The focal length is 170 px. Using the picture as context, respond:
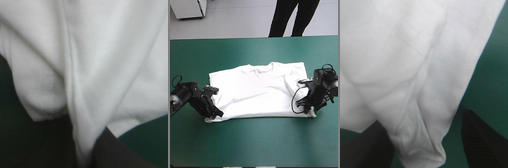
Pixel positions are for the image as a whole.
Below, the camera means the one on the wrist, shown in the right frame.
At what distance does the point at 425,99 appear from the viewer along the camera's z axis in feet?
0.403

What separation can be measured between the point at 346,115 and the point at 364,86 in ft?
0.103

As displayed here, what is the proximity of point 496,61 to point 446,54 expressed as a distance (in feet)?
0.107

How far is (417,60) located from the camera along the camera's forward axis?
0.340 ft

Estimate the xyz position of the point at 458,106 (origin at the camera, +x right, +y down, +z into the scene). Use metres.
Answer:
(0.025, 0.017, 0.128)

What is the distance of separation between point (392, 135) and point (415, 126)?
0.020 metres

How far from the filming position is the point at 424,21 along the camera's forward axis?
0.099m

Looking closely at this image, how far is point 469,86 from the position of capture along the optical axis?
0.395 feet

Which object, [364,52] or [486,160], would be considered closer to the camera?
[486,160]

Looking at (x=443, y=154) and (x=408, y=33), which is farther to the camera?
(x=443, y=154)

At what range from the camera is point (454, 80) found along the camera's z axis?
0.388ft

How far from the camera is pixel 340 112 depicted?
0.403 feet

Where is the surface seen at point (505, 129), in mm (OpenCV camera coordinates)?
(63, 35, 136)

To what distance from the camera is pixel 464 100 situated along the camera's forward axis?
0.126 m

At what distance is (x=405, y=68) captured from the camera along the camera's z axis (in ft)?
0.342

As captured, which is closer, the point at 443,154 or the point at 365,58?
the point at 365,58

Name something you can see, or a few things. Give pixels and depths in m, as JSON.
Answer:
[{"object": "T-shirt", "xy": [422, 147], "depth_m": 0.128}]

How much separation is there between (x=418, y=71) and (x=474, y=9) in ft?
0.160
